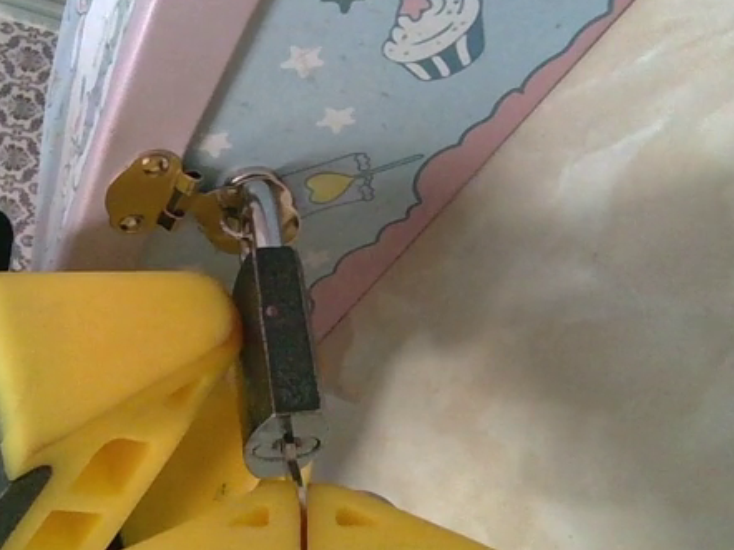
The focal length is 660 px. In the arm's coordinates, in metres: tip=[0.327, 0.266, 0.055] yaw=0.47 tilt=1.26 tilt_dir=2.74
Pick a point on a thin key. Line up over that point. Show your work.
Thin key: pixel (296, 462)
Spot straight below the gripper: (529, 516)
Error right in the picture ≈ -0.006 m
Error up in the picture ≈ 0.009 m
Picture right, in the arm's axes = (cos(yaw), sin(yaw)) = (cos(0.47), sin(0.47)) = (0.892, 0.453)
Picture up, in the arm's axes = (-sin(yaw), cos(yaw)) = (-0.453, 0.892)
Move = error right × picture right + error up × picture up = -0.006 × (0.892, 0.453) + 0.009 × (-0.453, 0.892) = (-0.009, 0.005) m
New position = tip + move = (0.327, 0.266) + (-0.009, 0.005) = (0.318, 0.271) m
Distance to move = √((-0.009)² + 0.005²) = 0.010 m
Lined up before moving (within 0.02 m)? 0.010 < 0.02, so yes
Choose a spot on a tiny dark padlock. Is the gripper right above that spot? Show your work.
Tiny dark padlock: pixel (276, 348)
Spot straight below the gripper: (529, 516)
Error right in the picture ≈ 0.004 m
Error up in the picture ≈ 0.024 m
Picture right, in the arm's axes = (cos(yaw), sin(yaw)) = (cos(0.47), sin(0.47)) = (0.892, 0.453)
Picture up, in the arm's axes = (-sin(yaw), cos(yaw)) = (-0.453, 0.892)
Move = error right × picture right + error up × picture up = 0.004 × (0.892, 0.453) + 0.024 × (-0.453, 0.892) = (-0.007, 0.023) m
New position = tip + move = (0.327, 0.266) + (-0.007, 0.023) = (0.320, 0.289) m
Distance to move = √((-0.007)² + 0.023²) = 0.024 m
Lined up (within 0.02 m)? 0.024 ≥ 0.02, so no
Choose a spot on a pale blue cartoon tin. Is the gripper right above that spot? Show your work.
Pale blue cartoon tin: pixel (429, 32)
Spot straight below the gripper: (529, 516)
Error right in the picture ≈ 0.022 m, after correcting for the viewing angle (in raw pixels, the point is left of the landing spot)
Error up in the picture ≈ 0.075 m
Picture right, in the arm's axes = (cos(yaw), sin(yaw)) = (cos(0.47), sin(0.47)) = (0.892, 0.453)
Picture up, in the arm's axes = (-sin(yaw), cos(yaw)) = (-0.453, 0.892)
Move = error right × picture right + error up × picture up = 0.022 × (0.892, 0.453) + 0.075 × (-0.453, 0.892) = (-0.014, 0.077) m
New position = tip + move = (0.327, 0.266) + (-0.014, 0.077) = (0.313, 0.343) m
Distance to move = √((-0.014)² + 0.077²) = 0.078 m
Lined up (within 0.02 m)? 0.078 ≥ 0.02, so no
